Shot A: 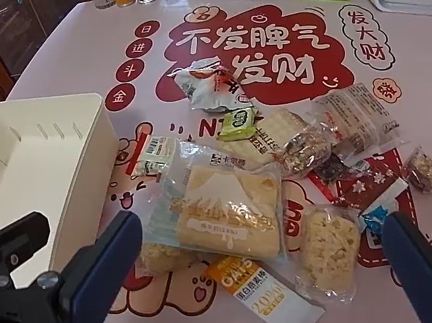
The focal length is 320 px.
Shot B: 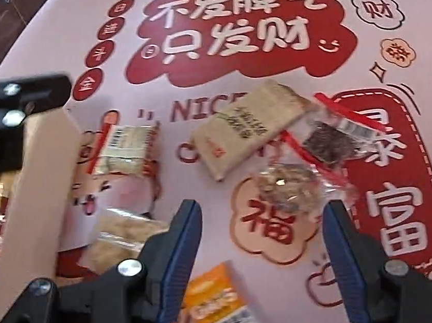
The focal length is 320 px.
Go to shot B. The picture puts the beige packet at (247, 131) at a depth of 31 cm.
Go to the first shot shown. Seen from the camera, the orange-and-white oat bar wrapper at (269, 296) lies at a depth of 28 cm.
